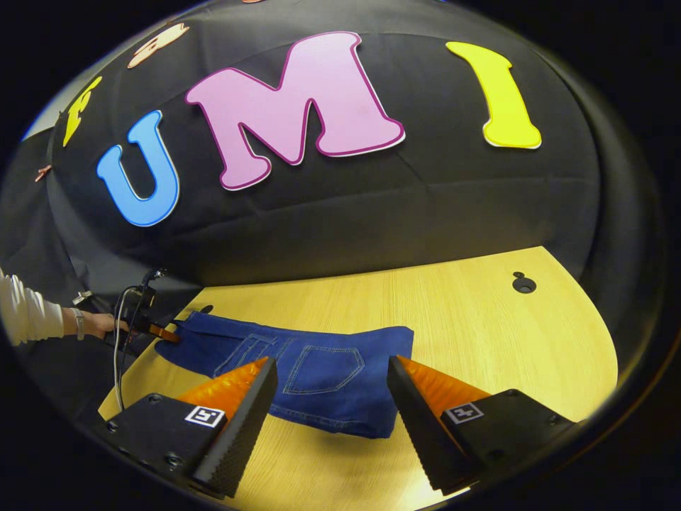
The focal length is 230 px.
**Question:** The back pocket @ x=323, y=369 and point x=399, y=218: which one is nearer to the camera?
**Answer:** The back pocket @ x=323, y=369.

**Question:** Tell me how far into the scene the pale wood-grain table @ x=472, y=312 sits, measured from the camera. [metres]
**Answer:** 0.350 m.

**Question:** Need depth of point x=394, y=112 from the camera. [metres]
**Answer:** 0.299 m.

